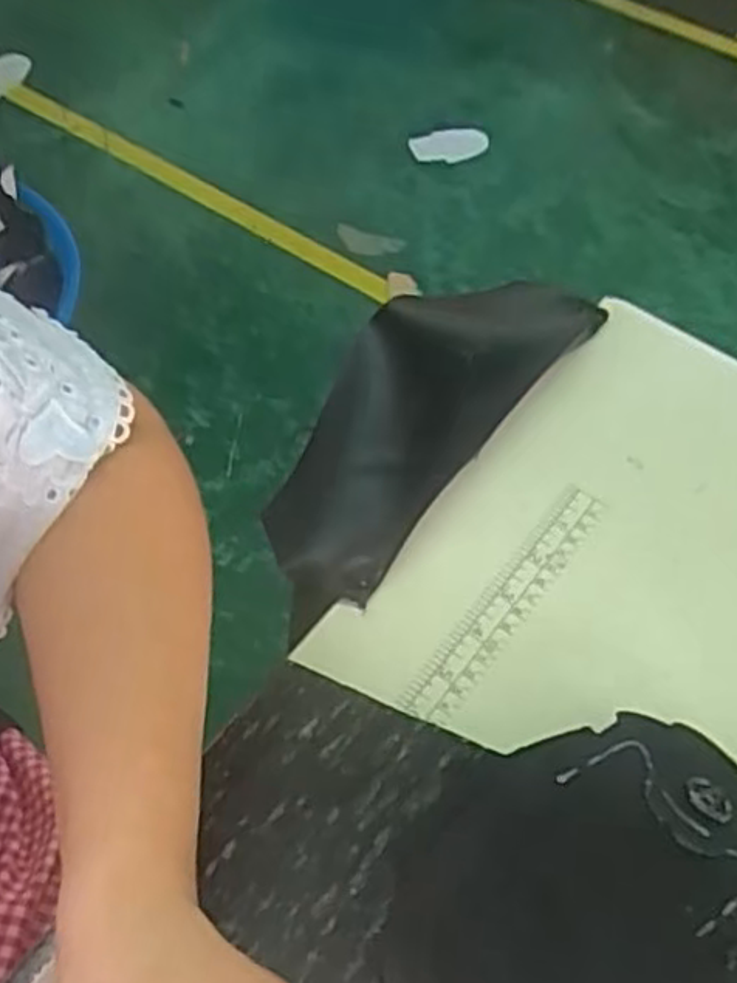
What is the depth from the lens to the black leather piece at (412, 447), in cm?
46.6
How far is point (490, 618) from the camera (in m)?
0.434
